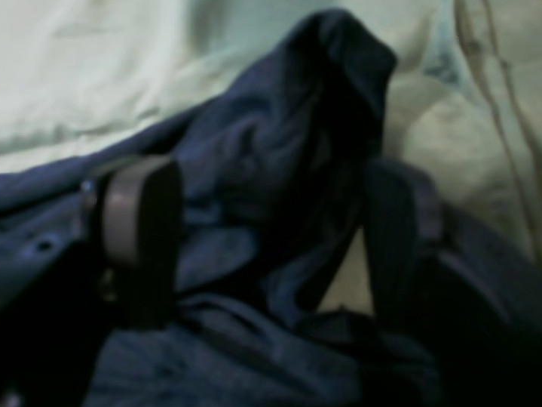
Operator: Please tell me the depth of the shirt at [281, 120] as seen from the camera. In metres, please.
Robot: 0.125
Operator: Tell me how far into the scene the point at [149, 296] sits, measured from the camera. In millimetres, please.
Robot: 86
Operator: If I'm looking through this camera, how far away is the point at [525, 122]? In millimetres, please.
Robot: 166
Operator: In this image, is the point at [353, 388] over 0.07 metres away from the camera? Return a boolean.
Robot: True
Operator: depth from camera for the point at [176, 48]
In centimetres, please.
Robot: 21.9
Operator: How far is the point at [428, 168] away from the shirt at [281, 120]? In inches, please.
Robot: 3.0
